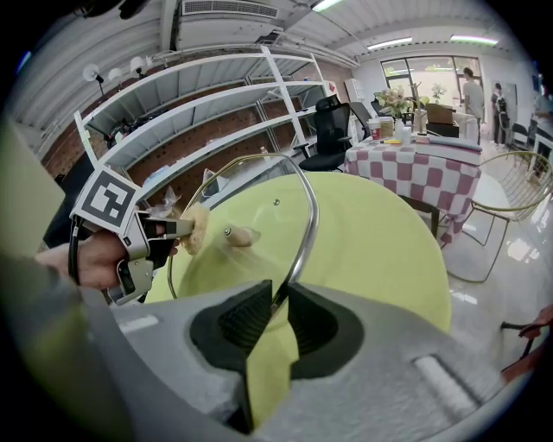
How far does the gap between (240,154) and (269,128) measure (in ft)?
2.115

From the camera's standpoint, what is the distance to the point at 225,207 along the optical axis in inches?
16.96

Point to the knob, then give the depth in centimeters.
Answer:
(238,235), 21.8 centimeters

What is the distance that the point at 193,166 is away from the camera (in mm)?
1417

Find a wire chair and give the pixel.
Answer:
(518, 190)

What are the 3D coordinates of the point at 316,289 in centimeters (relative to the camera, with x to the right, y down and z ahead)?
(2.6, 5.3, 8.3)

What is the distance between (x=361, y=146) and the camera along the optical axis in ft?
2.096

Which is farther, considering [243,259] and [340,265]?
[243,259]

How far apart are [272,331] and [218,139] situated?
1.518m

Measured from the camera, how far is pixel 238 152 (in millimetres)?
1747

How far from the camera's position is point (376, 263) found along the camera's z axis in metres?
0.119

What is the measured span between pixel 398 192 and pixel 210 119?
6.608ft

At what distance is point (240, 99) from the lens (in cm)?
122.0

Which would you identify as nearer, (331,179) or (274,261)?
(274,261)

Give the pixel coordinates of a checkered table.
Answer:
(416, 164)

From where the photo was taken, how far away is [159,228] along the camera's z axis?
14.8 centimetres

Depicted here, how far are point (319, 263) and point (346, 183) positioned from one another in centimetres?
19.7

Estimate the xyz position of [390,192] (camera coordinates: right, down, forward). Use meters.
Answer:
(0.195, -0.040, 0.187)

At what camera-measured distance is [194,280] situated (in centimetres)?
21.3

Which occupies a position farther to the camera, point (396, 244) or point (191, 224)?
point (191, 224)
